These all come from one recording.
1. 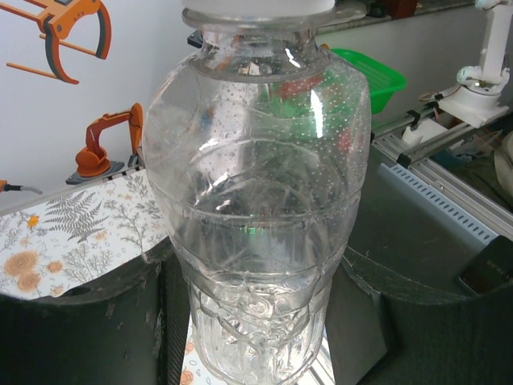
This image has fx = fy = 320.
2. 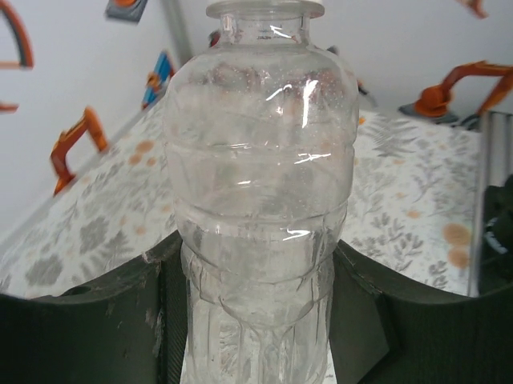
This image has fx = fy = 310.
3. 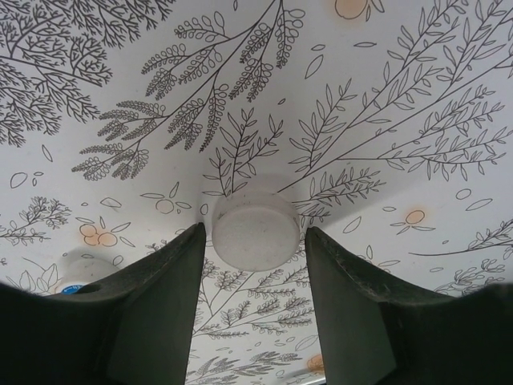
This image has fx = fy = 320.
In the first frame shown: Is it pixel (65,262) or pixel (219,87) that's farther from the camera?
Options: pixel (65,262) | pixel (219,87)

pixel (65,262)

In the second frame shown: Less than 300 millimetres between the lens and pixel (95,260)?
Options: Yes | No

No

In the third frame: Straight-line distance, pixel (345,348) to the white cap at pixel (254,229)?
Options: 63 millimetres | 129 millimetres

63 millimetres

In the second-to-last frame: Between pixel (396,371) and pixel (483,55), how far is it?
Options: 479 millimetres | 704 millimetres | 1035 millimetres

704 millimetres

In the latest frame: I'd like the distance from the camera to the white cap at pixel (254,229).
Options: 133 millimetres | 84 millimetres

133 millimetres

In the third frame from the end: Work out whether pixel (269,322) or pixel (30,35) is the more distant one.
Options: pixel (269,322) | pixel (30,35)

pixel (30,35)

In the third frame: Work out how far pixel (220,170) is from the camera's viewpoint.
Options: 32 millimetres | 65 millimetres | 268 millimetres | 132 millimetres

132 millimetres

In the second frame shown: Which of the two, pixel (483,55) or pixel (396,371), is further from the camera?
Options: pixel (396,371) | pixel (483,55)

pixel (483,55)

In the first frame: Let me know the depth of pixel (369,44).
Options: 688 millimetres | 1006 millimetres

1006 millimetres

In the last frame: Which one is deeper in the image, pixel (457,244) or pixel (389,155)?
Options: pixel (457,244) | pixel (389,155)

pixel (457,244)

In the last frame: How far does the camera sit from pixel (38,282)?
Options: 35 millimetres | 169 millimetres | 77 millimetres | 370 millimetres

169 millimetres

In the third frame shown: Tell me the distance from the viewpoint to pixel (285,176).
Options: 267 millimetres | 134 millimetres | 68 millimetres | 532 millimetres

134 millimetres

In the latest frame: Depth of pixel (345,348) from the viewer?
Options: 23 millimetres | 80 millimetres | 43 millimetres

80 millimetres

